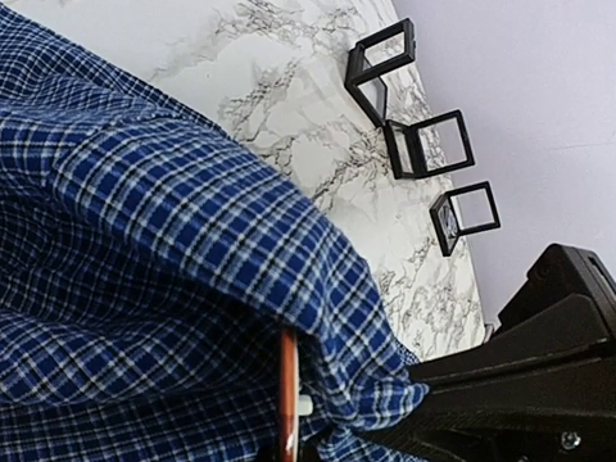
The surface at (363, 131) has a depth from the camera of 17.4 in.
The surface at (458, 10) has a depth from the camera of 24.8 in.
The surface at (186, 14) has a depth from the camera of 10.4 in.
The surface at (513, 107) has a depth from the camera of 24.5 in.
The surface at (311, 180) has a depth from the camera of 13.5 in.
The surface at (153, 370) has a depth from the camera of 3.8 in.
